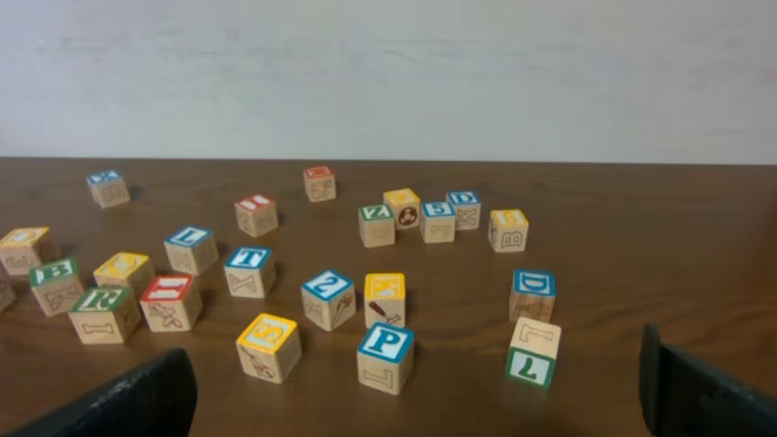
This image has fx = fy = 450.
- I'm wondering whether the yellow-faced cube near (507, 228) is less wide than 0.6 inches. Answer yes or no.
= No
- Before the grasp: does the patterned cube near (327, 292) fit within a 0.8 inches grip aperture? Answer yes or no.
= No
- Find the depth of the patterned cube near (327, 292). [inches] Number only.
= 13.1
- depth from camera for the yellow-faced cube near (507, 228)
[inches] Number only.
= 16.7
